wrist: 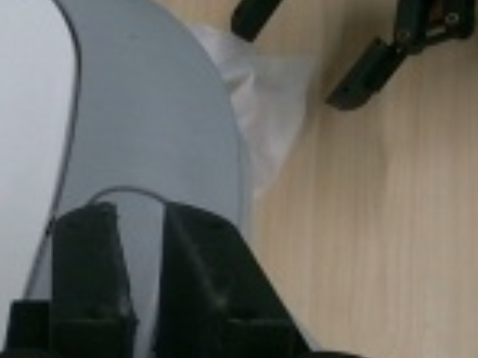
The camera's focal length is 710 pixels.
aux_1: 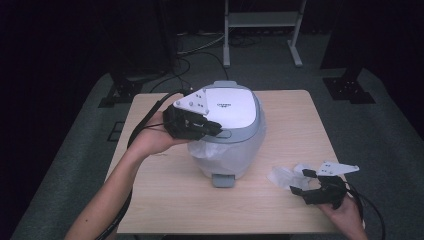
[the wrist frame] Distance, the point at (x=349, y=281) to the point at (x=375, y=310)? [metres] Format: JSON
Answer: {"answer_m": 0.020}
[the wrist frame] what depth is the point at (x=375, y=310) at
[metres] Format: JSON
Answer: {"answer_m": 0.396}
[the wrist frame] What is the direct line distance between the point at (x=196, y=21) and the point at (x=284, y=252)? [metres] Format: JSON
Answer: {"answer_m": 0.183}
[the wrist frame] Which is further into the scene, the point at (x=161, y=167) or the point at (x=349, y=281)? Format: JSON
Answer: {"answer": "point at (x=349, y=281)"}
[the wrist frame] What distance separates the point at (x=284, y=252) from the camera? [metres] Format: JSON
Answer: {"answer_m": 0.412}
